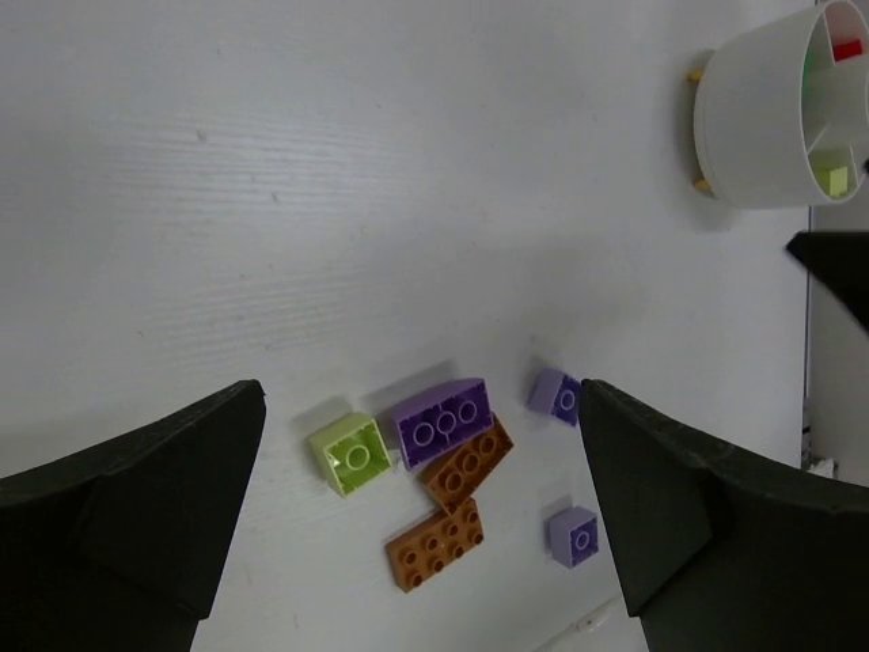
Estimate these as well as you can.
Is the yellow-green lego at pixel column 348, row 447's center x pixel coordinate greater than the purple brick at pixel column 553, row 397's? no
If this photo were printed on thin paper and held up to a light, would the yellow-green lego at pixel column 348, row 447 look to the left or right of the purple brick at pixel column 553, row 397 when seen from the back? right
